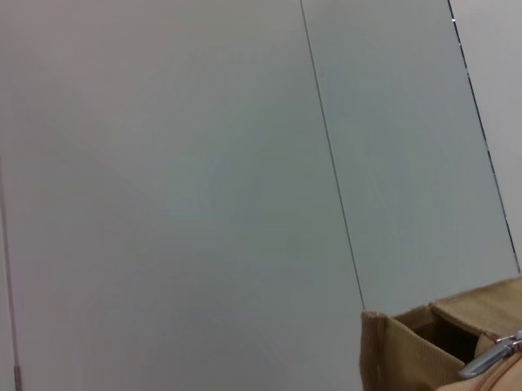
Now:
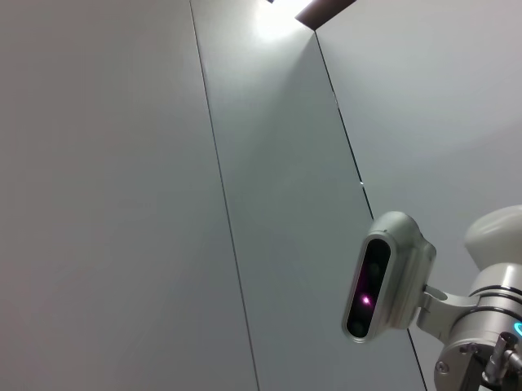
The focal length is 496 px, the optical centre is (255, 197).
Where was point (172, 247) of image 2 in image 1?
[259, 83]
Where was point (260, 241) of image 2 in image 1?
[343, 78]
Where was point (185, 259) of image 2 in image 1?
[272, 95]
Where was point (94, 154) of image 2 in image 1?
out of view
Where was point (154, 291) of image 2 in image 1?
[246, 125]
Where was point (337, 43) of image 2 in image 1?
out of view
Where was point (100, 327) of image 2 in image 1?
[202, 156]
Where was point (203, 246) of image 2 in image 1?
[288, 83]
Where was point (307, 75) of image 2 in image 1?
out of view
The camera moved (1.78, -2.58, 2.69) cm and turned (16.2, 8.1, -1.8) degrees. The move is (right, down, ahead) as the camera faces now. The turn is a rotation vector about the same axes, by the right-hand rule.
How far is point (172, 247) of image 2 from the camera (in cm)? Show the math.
Match in image 1: (259, 83)
Lens distortion: small
With the camera's turn undone = (259, 83) rotated by (-16.2, -8.1, 1.8) degrees = (190, 224)
Disparity in y = 224 - 247 = -23 px
Pixels from centre = 224 - 197 = 27 px
Depth = (focal length × move down - pixels from centre × move ahead) / disparity = (496 × (-2.58) - 27 × 2.69) / (-23) = (-1279.68 - 72.63) / (-23) = -1352.31 / (-23) = 58.8 cm
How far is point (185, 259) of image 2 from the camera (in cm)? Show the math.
Match in image 1: (272, 95)
Lens distortion: small
With the camera's turn undone = (272, 95) rotated by (-16.2, -8.1, 1.8) degrees = (202, 236)
Disparity in y = 236 - 259 = -23 px
Pixels from centre = 236 - 197 = 39 px
Depth = (focal length × move down - pixels from centre × move ahead) / disparity = (496 × (-2.58) - 39 × 2.69) / (-23) = (-1279.68 - 104.91) / (-23) = -1384.59 / (-23) = 60.2 cm
